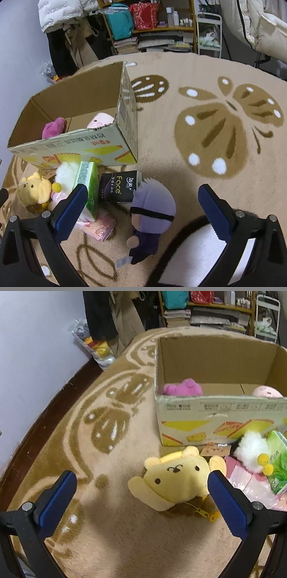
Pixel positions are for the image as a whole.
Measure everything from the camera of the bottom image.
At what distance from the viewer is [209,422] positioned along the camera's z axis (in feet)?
0.599

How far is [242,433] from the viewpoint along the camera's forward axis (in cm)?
19.9

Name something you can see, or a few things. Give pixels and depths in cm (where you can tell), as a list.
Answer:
- yellow bear plush (175,480): 16.9 cm
- magenta plush (182,387): 24.2 cm
- green tissue pack (283,463)
- cardboard box (235,417): 17.0 cm
- pink plush (267,392): 20.0 cm
- white fluffy toy (252,451): 16.9 cm

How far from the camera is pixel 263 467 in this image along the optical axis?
0.163 metres

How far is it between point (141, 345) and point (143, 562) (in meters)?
0.570

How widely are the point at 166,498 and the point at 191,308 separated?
1.242m

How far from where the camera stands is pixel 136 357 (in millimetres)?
431

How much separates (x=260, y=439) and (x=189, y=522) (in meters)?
0.145

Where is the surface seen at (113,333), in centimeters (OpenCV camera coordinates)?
(-21.0, -70.5, 95.5)

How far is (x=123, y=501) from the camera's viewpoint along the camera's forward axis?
0.673 feet

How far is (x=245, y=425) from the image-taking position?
18.2cm

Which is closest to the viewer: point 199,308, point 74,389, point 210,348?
point 210,348

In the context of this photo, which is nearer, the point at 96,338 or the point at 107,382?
the point at 107,382

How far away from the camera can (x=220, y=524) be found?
0.165m

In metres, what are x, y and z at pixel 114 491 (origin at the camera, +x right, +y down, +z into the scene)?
(-0.041, 0.081, 0.214)

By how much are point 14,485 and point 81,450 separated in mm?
918

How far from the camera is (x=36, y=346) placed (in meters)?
0.731

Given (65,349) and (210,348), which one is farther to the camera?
(65,349)
